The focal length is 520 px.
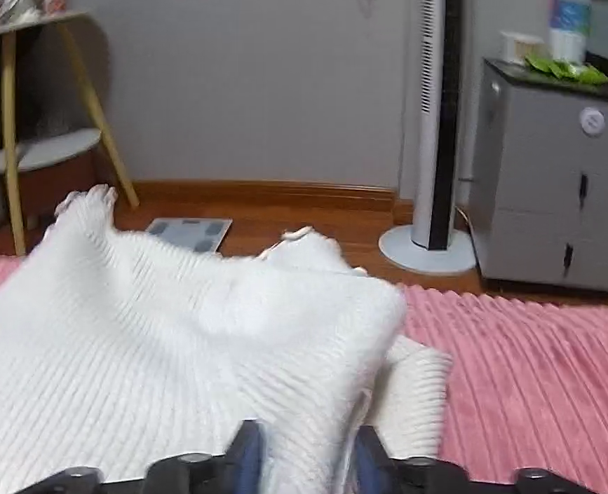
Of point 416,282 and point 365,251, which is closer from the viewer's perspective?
point 416,282

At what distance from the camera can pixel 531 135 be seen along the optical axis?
105.1cm

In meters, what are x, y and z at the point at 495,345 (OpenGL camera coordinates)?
(0.107, -0.053, -0.275)

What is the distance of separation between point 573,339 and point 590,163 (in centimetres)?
94.3

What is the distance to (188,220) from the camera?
64.78 inches

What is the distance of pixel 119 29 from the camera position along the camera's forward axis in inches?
61.82

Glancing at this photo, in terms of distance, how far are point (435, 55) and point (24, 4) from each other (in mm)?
1151

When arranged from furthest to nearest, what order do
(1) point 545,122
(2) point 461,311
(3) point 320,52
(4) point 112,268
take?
(3) point 320,52 → (1) point 545,122 → (2) point 461,311 → (4) point 112,268

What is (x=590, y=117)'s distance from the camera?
1.00m

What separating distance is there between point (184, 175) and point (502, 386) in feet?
5.42

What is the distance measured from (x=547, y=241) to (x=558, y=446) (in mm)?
1060

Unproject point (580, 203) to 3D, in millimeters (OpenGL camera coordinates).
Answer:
(638, 117, -1094)

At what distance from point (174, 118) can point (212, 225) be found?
0.41m

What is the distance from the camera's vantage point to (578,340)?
274 mm

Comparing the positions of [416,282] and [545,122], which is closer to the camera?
[545,122]

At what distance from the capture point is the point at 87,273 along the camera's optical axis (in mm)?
237

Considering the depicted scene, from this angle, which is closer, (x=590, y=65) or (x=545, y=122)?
(x=545, y=122)

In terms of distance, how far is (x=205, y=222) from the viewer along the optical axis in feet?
5.31

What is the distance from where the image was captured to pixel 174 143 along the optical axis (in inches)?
68.17

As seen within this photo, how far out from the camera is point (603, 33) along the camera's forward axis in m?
1.10

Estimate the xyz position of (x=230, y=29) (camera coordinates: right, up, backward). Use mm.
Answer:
(-228, 689, -1532)

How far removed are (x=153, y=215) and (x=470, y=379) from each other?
62.03 inches

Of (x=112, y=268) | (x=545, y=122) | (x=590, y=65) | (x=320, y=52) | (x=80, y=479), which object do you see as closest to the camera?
(x=80, y=479)
